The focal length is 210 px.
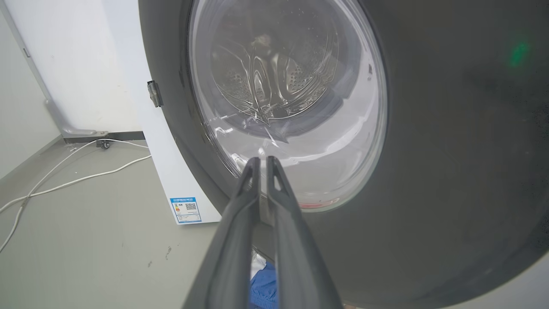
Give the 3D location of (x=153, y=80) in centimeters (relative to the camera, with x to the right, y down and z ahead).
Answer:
(-21.5, -12.2, 37.7)

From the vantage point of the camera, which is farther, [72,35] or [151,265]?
[72,35]

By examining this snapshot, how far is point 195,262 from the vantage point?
57.0 centimetres

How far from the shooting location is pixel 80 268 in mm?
555

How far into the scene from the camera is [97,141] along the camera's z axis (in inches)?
40.55

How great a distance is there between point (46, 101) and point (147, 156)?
52.2 cm

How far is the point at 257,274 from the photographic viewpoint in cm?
45.7

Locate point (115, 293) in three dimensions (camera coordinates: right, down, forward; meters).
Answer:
(-0.392, 0.362, 0.505)

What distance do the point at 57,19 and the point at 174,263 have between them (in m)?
1.016

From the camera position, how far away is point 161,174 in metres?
0.525

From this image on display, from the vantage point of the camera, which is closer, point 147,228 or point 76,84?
point 147,228

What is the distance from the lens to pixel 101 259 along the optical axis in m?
0.579

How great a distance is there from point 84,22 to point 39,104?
43.9 centimetres

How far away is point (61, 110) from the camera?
971mm

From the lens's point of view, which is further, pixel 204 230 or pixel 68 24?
pixel 68 24

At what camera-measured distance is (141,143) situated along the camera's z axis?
3.524 ft

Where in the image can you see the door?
[450, 150]

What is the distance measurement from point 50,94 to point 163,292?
105.7cm
